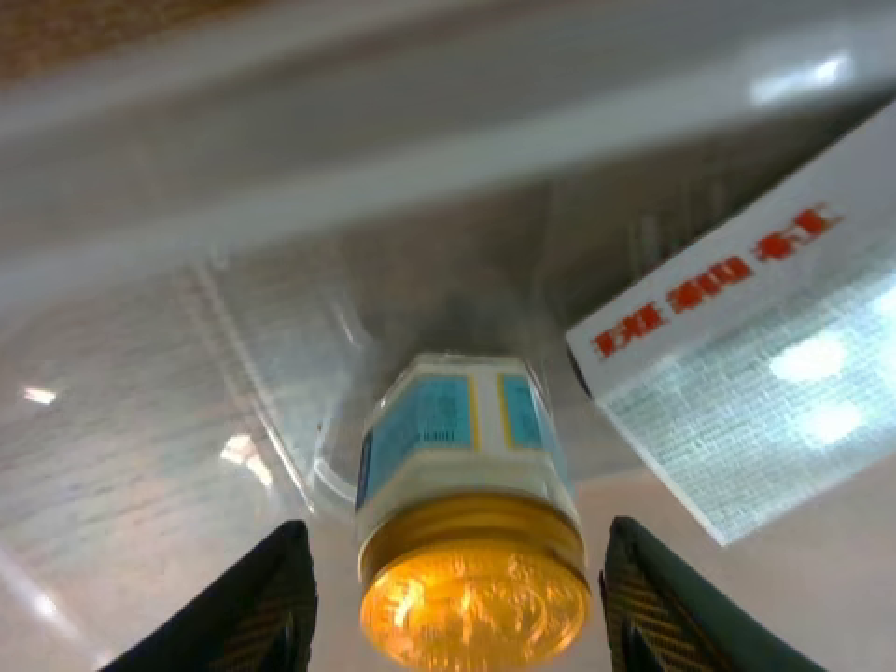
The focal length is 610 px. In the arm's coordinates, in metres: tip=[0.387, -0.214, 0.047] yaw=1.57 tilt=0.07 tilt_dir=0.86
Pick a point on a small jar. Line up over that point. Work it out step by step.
Small jar: pixel (476, 596)
Where the gripper would land: (457, 551)
Offset right in the image ≈ 0.003 m
Offset up in the image ≈ -0.005 m
Image right, in the arm's axes = (cos(yaw), sin(yaw)) = (cos(1.57), sin(1.57)) = (0.001, 1.000)
Image up, in the arm's axes = (-sin(yaw), cos(yaw)) = (-1.000, 0.001)
Move = offset right × image right + offset up × image up = 0.003 × (0.001, 1.000) + (-0.005) × (-1.000, 0.001) = (0.005, 0.003) m
New position = tip + move = (0.387, -0.214) + (0.005, 0.003) = (0.392, -0.211) m
Length of the move = √(0.005² + 0.003²) = 0.006 m
Already lined up (within 0.02 m)? 0.006 < 0.02, so yes
